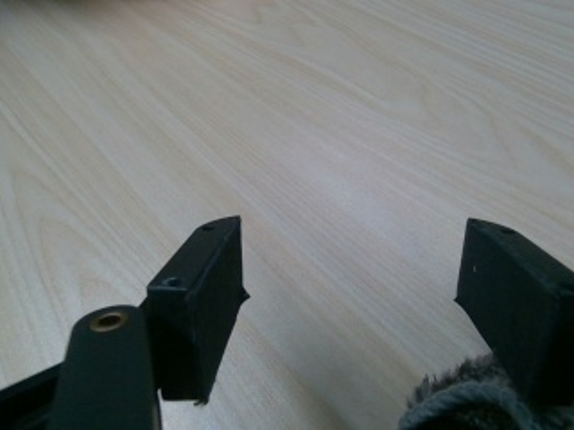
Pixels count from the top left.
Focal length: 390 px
Give me the range from the camera to point x=517, y=280.
=> 71 millimetres
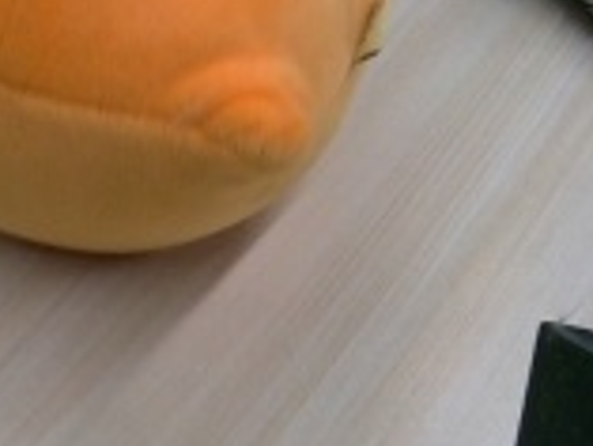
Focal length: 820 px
Give me the range from the camera to point x=262, y=289.
=> 202 millimetres
